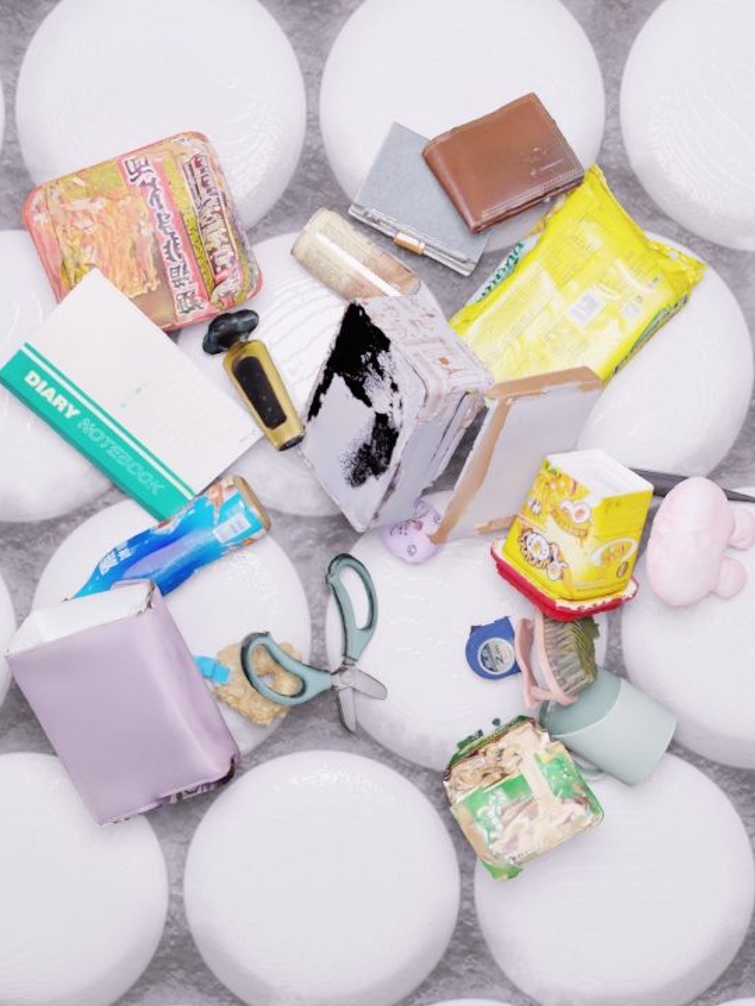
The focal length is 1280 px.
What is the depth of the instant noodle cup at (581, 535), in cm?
115.4
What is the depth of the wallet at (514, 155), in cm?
117.0
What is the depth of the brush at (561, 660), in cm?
116.7
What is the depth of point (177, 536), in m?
1.169
